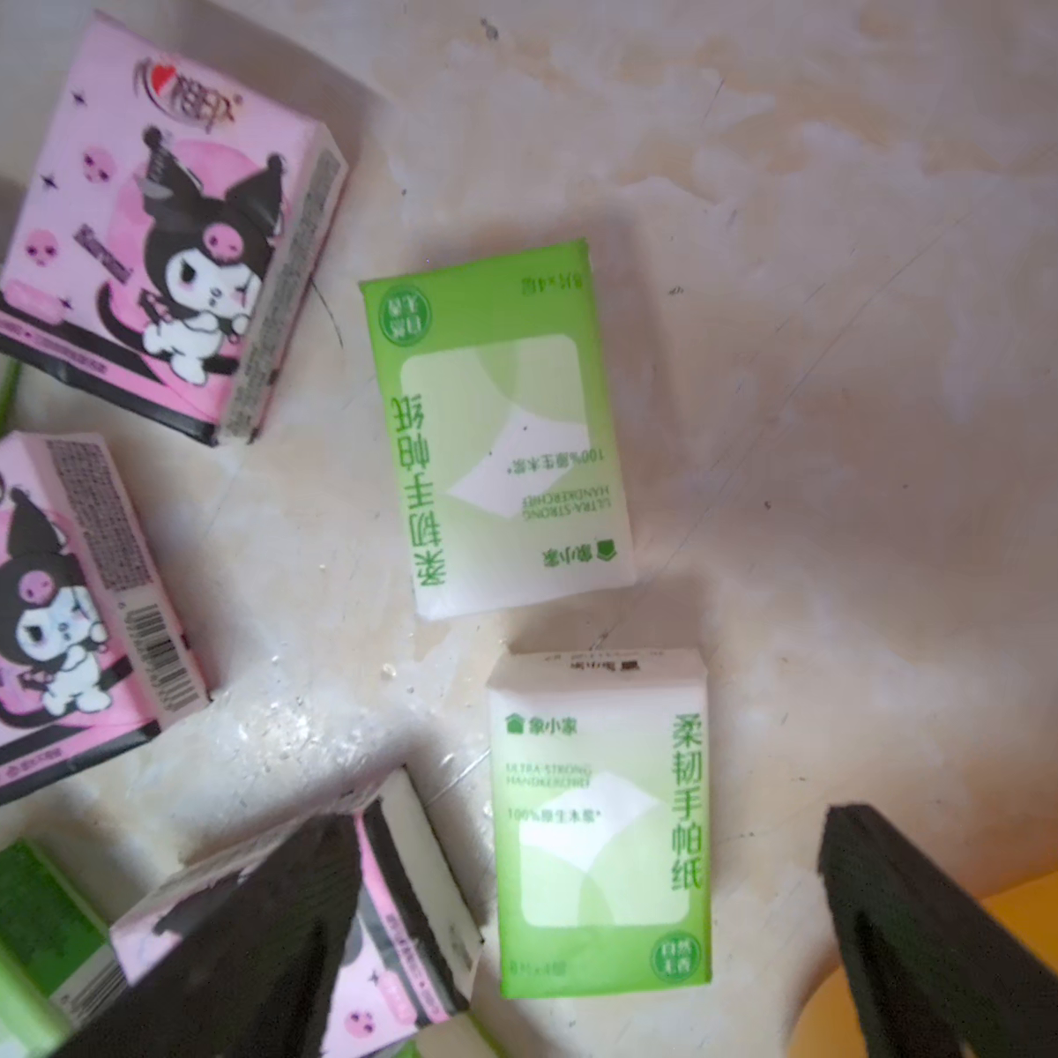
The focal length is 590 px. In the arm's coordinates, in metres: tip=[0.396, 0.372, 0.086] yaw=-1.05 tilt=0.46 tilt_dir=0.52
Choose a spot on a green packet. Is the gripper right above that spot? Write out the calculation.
Green packet: pixel (598, 721)
Where the gripper would land: (582, 751)
Error right in the picture ≈ 0.003 m
Error up in the picture ≈ 0.006 m
Picture right, in the arm's axes = (cos(yaw), sin(yaw)) = (cos(-1.05), sin(-1.05)) = (0.498, -0.867)
Picture up, in the arm's axes = (-sin(yaw), cos(yaw)) = (0.867, 0.498)
Move = error right × picture right + error up × picture up = 0.003 × (0.498, -0.867) + 0.006 × (0.867, 0.498) = (0.007, 0.000) m
Target = tip + move = (0.396, 0.372) + (0.007, 0.000) = (0.403, 0.372) m
Length of the move = √(0.007² + 0.000²) = 0.007 m
Lined up (within 0.02 m)? 0.007 < 0.02, so yes
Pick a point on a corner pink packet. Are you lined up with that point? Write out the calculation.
Corner pink packet: pixel (181, 200)
Where the gripper would land: (582, 751)
Error right in the picture ≈ -0.088 m
Error up in the picture ≈ 0.115 m
Picture right, in the arm's axes = (cos(yaw), sin(yaw)) = (cos(-1.05), sin(-1.05)) = (0.498, -0.867)
Picture up, in the arm's axes = (-sin(yaw), cos(yaw)) = (0.867, 0.498)
Move = error right × picture right + error up × picture up = -0.088 × (0.498, -0.867) + 0.115 × (0.867, 0.498) = (0.056, 0.134) m
Target = tip + move = (0.396, 0.372) + (0.056, 0.134) = (0.452, 0.506) m
Length of the move = √(0.056² + 0.134²) = 0.145 m
Lined up (within 0.02 m)? 0.145 ≥ 0.02, so no
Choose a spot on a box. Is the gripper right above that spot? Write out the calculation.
Box: pixel (486, 343)
Where the gripper would land: (582, 751)
Error right in the picture ≈ -0.021 m
Error up in the picture ≈ 0.087 m
Picture right, in the arm's axes = (cos(yaw), sin(yaw)) = (cos(-1.05), sin(-1.05)) = (0.498, -0.867)
Picture up, in the arm's axes = (-sin(yaw), cos(yaw)) = (0.867, 0.498)
Move = error right × picture right + error up × picture up = -0.021 × (0.498, -0.867) + 0.087 × (0.867, 0.498) = (0.065, 0.062) m
Target = tip + move = (0.396, 0.372) + (0.065, 0.062) = (0.461, 0.434) m
Length of the move = √(0.065² + 0.062²) = 0.090 m
Lined up (within 0.02 m)? 0.090 ≥ 0.02, so no
